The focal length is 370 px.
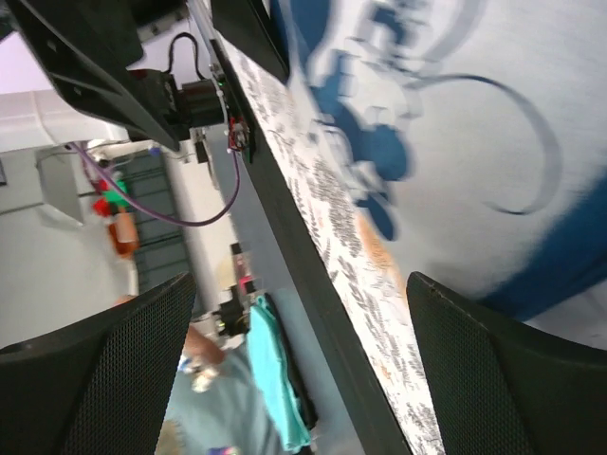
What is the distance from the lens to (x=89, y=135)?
0.444m

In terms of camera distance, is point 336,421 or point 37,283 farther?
point 37,283

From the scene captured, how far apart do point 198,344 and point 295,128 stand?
0.939 m

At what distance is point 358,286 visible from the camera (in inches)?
10.87

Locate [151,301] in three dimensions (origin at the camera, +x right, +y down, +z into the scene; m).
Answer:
(-0.045, 0.021, 0.109)

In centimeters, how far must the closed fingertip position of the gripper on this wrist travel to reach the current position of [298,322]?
38.9

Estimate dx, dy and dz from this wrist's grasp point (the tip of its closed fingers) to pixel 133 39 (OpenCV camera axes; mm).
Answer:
(-103, -136, 75)

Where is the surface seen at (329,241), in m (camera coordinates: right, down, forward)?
(0.021, 0.008, 0.309)

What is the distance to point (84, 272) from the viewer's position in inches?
103.29

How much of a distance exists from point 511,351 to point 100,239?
3022 millimetres

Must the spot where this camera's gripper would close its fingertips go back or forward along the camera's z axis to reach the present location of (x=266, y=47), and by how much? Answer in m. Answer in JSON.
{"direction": "forward", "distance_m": 0.095}

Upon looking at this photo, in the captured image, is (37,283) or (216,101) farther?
(37,283)

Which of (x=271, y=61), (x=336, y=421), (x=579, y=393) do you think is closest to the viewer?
(x=579, y=393)

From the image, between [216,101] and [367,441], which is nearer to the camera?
[367,441]

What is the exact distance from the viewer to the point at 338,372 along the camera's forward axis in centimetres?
39.4

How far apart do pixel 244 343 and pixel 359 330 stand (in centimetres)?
91.1

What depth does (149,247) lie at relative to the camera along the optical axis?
2.614 m

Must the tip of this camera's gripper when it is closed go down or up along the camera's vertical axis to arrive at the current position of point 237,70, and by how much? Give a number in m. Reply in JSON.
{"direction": "up", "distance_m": 0.211}

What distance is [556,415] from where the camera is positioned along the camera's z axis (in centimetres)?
6.1

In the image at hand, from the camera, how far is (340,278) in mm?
311

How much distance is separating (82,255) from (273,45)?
113.68 inches

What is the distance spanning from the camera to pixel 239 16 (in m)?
0.244

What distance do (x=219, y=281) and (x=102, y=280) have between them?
834 mm

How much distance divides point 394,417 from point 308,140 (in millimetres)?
223

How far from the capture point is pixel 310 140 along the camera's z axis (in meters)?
0.285

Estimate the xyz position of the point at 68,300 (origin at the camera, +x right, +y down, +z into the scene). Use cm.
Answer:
(-163.7, 48.2, 256.8)

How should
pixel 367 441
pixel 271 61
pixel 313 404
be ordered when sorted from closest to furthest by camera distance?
pixel 271 61 < pixel 367 441 < pixel 313 404
